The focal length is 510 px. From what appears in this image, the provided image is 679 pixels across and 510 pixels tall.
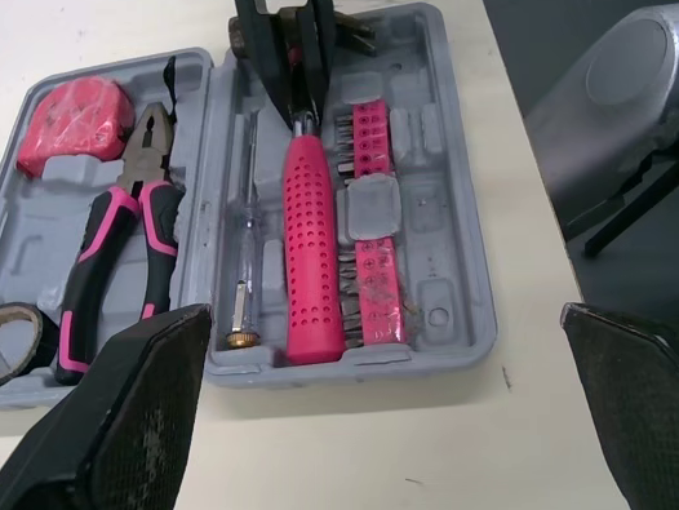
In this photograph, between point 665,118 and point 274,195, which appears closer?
point 274,195

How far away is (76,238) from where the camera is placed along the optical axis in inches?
10.05

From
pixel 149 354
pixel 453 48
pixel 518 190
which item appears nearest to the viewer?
pixel 149 354

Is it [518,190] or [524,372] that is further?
[518,190]

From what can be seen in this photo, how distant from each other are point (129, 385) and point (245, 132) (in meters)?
0.212

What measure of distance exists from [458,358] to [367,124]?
0.120 metres

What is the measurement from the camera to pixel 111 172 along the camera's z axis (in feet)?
0.894

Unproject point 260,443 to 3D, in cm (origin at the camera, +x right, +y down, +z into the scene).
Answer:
(-3.1, 7.4, 19.6)

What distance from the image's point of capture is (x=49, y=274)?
0.813 feet

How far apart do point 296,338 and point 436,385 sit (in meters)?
0.057

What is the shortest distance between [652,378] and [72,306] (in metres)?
0.224

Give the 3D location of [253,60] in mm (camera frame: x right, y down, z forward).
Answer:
(-39, -89, 235)

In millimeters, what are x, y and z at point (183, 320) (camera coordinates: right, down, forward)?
(-27, 11, 87)

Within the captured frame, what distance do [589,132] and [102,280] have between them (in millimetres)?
320

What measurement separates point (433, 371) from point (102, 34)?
0.317 meters

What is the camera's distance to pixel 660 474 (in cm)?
7.1

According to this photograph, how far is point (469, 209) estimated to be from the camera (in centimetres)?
21.4

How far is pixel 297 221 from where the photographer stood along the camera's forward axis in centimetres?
22.2

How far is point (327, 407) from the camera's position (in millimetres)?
198

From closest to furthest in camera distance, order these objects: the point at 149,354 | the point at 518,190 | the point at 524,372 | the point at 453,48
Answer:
the point at 149,354, the point at 524,372, the point at 518,190, the point at 453,48

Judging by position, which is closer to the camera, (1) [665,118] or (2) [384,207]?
(2) [384,207]

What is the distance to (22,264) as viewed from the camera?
0.255 meters

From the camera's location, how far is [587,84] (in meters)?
0.349
